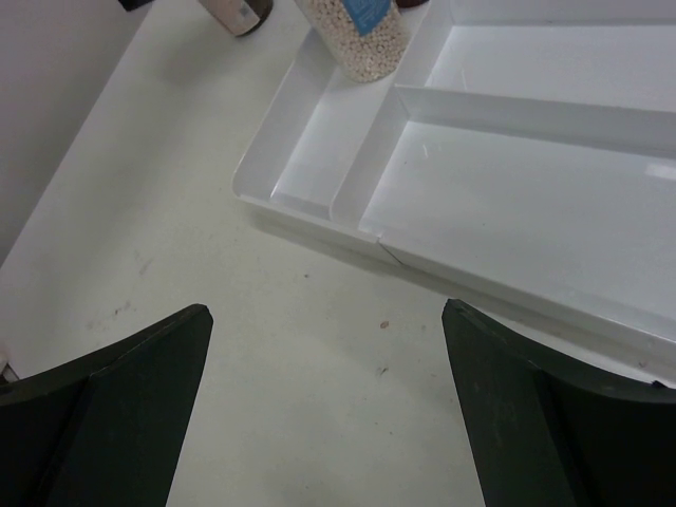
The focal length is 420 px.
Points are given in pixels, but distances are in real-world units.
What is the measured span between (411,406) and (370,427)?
0.028 metres

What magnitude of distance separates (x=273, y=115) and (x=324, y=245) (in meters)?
0.107

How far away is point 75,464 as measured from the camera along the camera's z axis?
0.073m

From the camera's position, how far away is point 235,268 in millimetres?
330

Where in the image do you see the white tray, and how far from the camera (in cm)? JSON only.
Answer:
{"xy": [528, 211], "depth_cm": 23.2}

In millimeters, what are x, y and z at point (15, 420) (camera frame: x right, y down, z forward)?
(-48, 24, 60)

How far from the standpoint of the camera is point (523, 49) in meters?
0.268

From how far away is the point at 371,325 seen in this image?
0.844 ft

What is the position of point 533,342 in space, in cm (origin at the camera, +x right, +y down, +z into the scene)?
(4.7, 2.1, 10.0)

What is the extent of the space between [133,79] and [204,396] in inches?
17.15

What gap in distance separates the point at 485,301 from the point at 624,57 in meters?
0.161

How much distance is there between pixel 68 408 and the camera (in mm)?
71

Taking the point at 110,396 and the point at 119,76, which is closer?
the point at 110,396

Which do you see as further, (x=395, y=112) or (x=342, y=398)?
(x=395, y=112)

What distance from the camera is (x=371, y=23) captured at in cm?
27.9

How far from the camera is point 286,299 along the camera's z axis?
295 millimetres

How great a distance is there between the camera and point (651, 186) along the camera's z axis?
20.7 cm

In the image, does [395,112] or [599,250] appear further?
[395,112]
